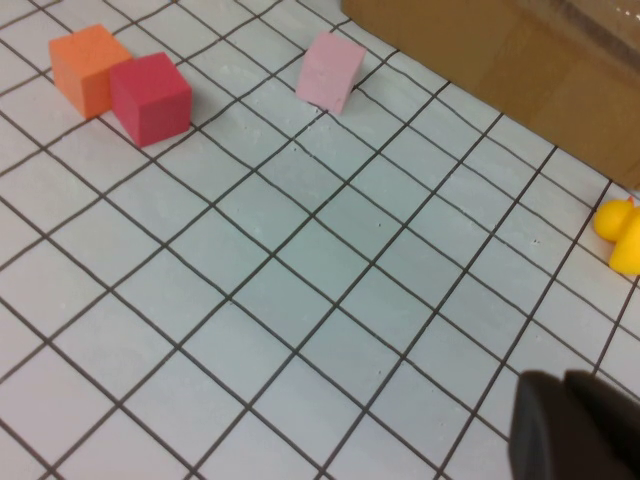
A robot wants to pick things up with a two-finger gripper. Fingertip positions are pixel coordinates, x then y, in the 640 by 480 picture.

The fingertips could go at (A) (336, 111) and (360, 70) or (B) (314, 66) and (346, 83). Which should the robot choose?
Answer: A

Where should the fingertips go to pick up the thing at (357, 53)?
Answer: [[289, 64], [364, 97]]

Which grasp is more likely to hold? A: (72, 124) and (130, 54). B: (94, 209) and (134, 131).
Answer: A

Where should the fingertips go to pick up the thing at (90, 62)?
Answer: [[59, 110], [199, 123]]

